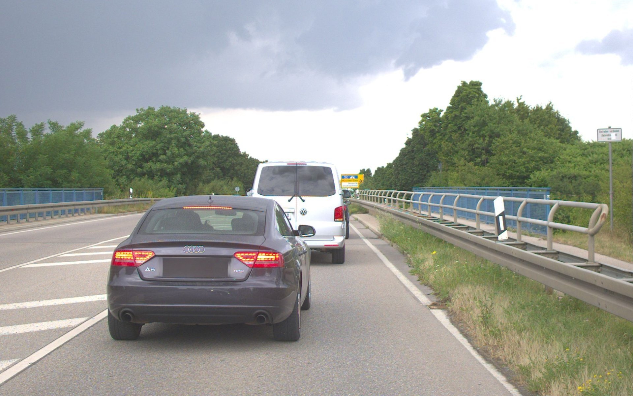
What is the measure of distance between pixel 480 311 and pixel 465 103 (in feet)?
179

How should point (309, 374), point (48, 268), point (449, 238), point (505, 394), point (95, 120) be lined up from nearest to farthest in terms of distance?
point (505, 394) → point (309, 374) → point (48, 268) → point (449, 238) → point (95, 120)

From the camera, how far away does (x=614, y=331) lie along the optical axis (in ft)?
31.5

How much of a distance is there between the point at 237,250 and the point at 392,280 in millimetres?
8387

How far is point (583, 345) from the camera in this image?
911 centimetres

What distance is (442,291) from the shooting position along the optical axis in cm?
1556

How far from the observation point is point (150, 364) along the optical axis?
31.6ft

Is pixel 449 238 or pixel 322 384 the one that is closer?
pixel 322 384

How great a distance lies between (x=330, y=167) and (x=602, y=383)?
13.5 meters

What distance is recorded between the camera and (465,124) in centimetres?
6534

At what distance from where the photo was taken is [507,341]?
10.2 meters

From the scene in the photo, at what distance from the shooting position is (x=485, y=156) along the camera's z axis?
211 ft

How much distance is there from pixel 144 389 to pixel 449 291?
7.38 m

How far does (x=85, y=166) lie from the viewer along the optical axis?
5894cm

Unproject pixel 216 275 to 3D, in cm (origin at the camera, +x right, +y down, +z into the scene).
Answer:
(-87, 72, 1007)

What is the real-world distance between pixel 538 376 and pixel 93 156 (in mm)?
51902

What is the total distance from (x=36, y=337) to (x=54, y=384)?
2647 millimetres

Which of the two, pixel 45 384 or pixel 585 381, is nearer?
pixel 585 381

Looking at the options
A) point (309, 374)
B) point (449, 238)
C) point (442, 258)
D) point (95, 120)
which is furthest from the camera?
point (95, 120)

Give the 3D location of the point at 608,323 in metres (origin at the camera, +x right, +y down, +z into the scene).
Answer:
(2.76, 1.21, 10.62)

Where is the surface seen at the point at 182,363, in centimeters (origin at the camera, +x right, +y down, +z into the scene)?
(-113, 144, 963)

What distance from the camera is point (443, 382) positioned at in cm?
876

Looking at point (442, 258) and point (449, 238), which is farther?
point (449, 238)
